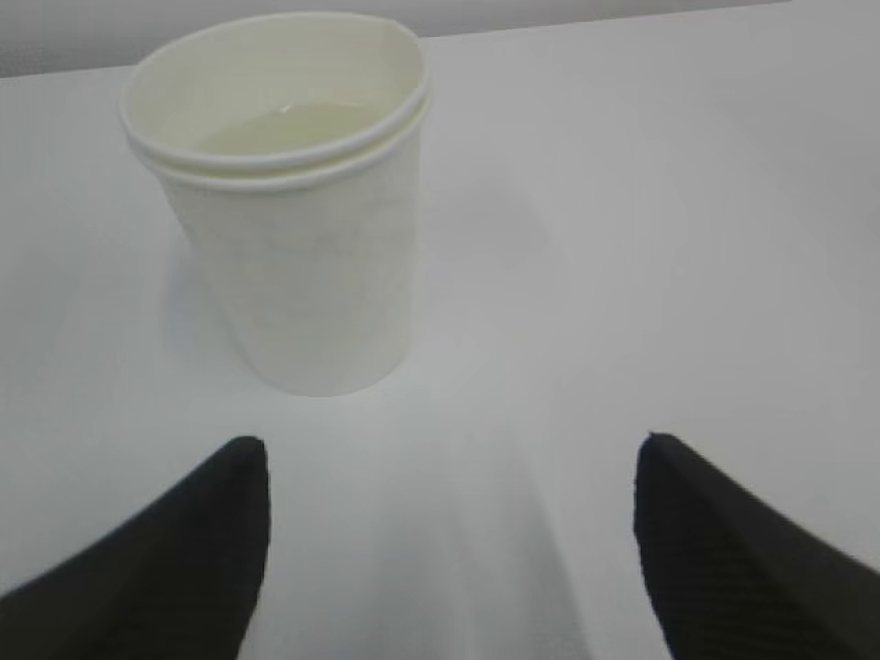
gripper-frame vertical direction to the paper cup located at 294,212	up
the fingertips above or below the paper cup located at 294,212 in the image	below
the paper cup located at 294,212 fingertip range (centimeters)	6.5
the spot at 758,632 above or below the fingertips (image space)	below
